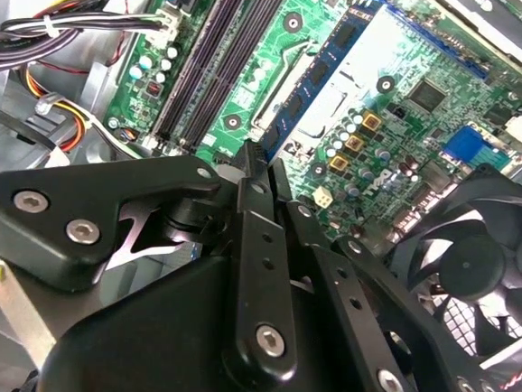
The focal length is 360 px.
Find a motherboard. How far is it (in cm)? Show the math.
Location: (358, 81)
Opposite edges: (149, 5), (511, 175)
Span in the image = √((511 - 149)² + (175 - 5)²) = 400 px
True span ≈ 25.4 cm
Distance = focal length · true span / span in the image = 360 · 25.4 / 400 = 22.9 cm
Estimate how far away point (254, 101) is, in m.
0.245
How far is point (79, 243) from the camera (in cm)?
6.9
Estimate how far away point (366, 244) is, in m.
0.295
